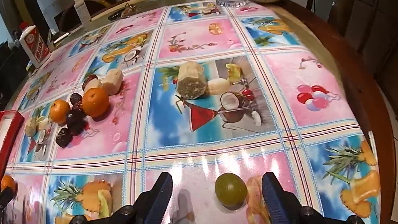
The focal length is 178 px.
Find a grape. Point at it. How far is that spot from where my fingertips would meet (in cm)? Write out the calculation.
Where the fingertips would meet: at (217, 180), depth ≈ 12.9 cm
Grape: at (230, 191), depth ≈ 12.2 cm
Ahead = object depth − fingertip depth = 12.2 − 12.9 = -0.7 cm
Right of the fingertips ≈ 0.9 cm
Down from the fingertips ≈ 0.7 cm
Total distance = √(ahead² + right² + down²) = √((-0.7)² + 0.9² + 0.7²) = 1.3 cm
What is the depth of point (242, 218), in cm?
12.6
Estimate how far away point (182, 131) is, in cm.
17.0
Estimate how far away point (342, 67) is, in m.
0.230
